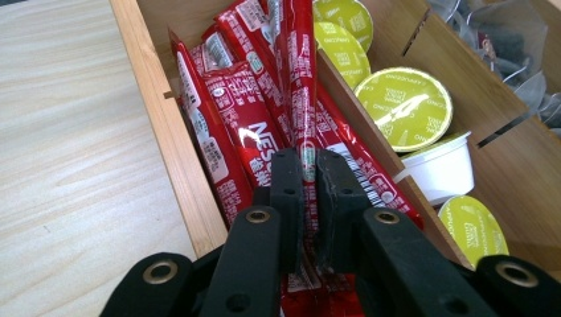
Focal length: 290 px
- the small white cup seen at (x=442, y=171)/the surface at (x=450, y=288) closer to camera: The surface at (x=450, y=288).
- the surface at (x=397, y=176) vs the surface at (x=443, y=93) closest: The surface at (x=397, y=176).
- dist the small white cup seen at (x=442, y=171) to the surface at (x=443, y=93): 4.6 centimeters.
- the surface at (x=180, y=81)-the surface at (x=27, y=270) closer to camera: The surface at (x=180, y=81).
- the surface at (x=208, y=211) to the surface at (x=397, y=176) dist: 7.2 centimeters.
- the surface at (x=327, y=278) camera depth: 8.4 centimeters.
- camera-to-surface at (x=208, y=211) distance: 9.9 centimeters.
- direct distance the surface at (x=27, y=270)–the surface at (x=180, y=81): 14.0 centimeters.
